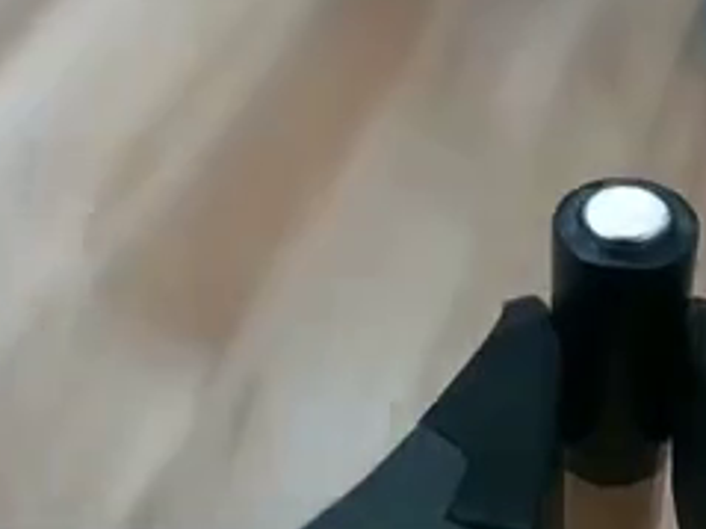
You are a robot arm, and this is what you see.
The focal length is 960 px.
The distance from the camera to point column 444, row 317 is 0.274 meters.
Measured from the camera, point column 69, row 270 is 0.258 meters away.
Checking point column 426, row 453 against point column 601, row 205, the one with less depth is point column 426, row 453.
